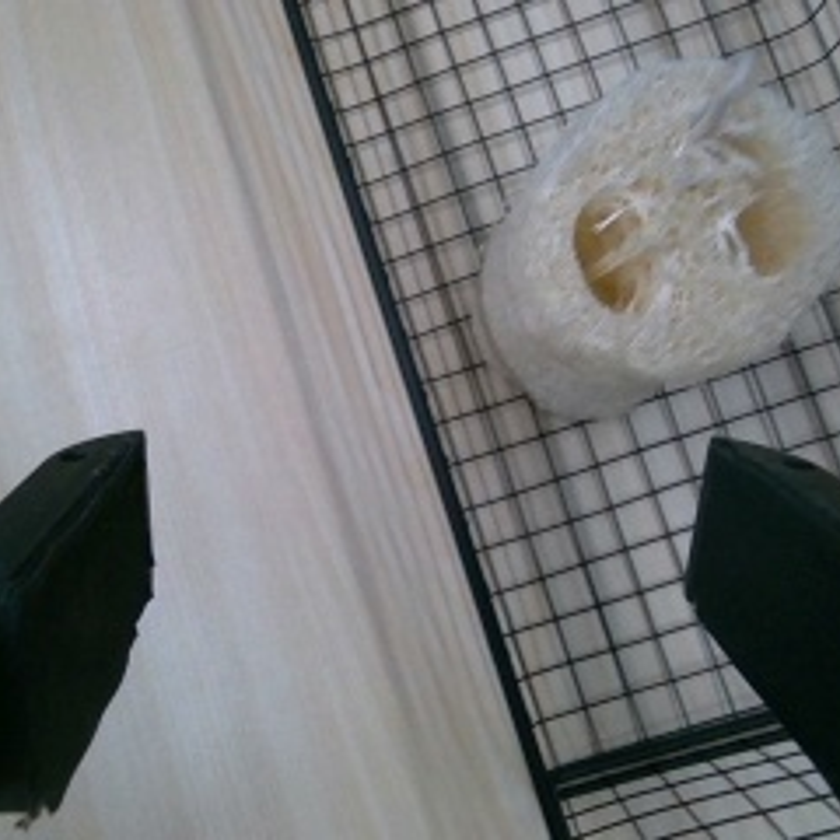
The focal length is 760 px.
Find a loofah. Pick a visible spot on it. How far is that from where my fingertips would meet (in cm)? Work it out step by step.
Where the fingertips would meet: at (405, 464), depth ≈ 11.2 cm
Loofah: at (663, 239), depth ≈ 15.0 cm
Forward = object depth - fingertip depth = 15.0 - 11.2 = 3.8 cm
Right of the fingertips ≈ 5.4 cm
Down from the fingertips ≈ -4.2 cm
Total distance = √(forward² + right² + down²) = √(3.8² + 5.4² + (-4.2)²) = 7.8 cm
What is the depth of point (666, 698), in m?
0.218
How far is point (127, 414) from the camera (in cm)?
24.3
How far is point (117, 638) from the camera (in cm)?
8.8
